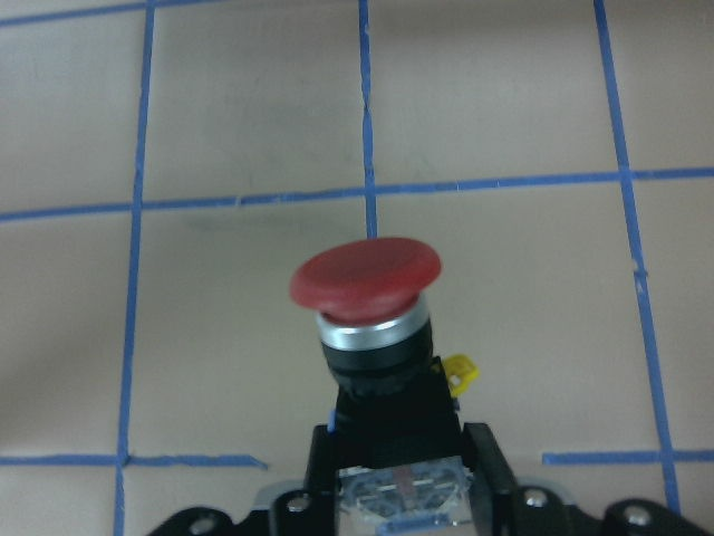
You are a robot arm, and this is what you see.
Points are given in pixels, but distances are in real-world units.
- What distance separates pixel (512, 340) from pixel (191, 256)?
- Pixel (512, 340) and pixel (191, 256) sit about 12.5 inches from each other.
- What distance separates pixel (55, 256) from pixel (412, 418)?
- Pixel (55, 256) and pixel (412, 418) sit about 20.1 inches from each other.
- What distance separates pixel (216, 49) from pixel (508, 371)?
- Pixel (216, 49) and pixel (508, 371) sit about 17.6 inches from each other.
- From where this photo was taken, how far away is pixel (216, 49)?
- Seen from the camera, pixel (216, 49) lies at a depth of 22.0 inches.
